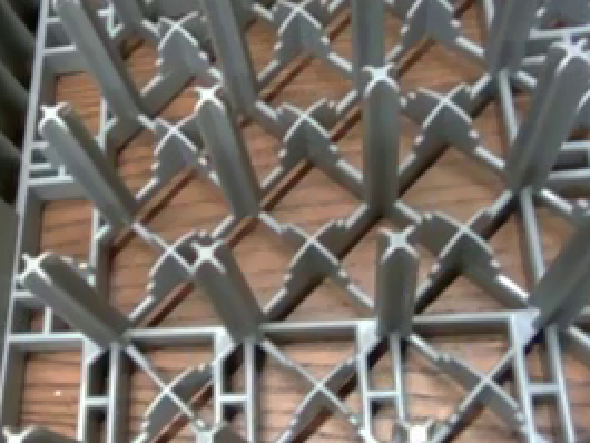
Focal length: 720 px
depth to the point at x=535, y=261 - 277mm
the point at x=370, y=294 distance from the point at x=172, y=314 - 78mm
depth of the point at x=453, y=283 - 286mm
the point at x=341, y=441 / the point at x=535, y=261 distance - 96mm
